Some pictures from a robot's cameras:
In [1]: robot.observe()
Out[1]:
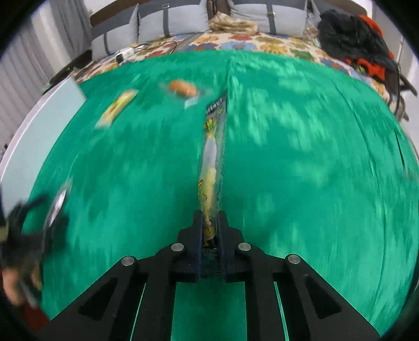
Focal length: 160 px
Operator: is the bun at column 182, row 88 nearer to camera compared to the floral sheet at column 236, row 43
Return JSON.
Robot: {"result": true}
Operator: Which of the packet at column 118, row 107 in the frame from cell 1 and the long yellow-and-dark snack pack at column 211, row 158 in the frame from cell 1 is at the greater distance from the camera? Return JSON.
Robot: {"result": "packet"}
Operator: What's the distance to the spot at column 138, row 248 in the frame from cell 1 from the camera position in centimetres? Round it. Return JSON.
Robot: {"result_cm": 14}
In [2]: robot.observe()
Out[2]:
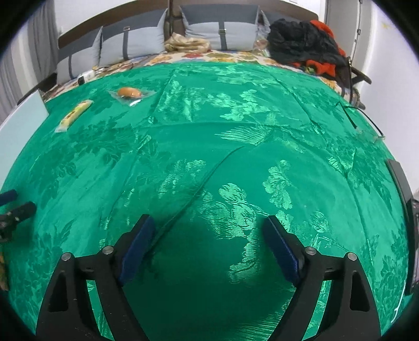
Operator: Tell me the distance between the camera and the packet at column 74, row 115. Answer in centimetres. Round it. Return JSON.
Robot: {"result_cm": 22}
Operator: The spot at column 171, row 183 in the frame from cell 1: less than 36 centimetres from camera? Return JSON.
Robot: {"result": true}
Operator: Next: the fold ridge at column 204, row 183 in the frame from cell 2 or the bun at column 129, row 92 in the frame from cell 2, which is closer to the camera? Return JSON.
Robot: {"result": "fold ridge"}
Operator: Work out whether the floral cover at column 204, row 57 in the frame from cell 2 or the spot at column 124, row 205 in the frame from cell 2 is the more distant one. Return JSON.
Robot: {"result": "floral cover at column 204, row 57 in the frame from cell 2"}
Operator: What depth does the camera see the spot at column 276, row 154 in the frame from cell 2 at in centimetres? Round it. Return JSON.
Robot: {"result_cm": 16}
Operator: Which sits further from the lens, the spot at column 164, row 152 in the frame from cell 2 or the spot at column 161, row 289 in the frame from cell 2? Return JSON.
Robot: {"result": "spot at column 164, row 152 in the frame from cell 2"}
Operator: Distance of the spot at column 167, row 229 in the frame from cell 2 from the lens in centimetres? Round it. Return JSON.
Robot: {"result_cm": 12}
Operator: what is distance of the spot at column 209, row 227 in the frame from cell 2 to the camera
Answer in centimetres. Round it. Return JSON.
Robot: {"result_cm": 12}
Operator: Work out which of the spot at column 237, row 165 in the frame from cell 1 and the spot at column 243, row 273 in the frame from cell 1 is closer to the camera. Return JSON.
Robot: {"result": "spot at column 243, row 273 in the frame from cell 1"}
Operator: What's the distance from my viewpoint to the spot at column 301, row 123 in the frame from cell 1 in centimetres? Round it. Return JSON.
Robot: {"result_cm": 19}
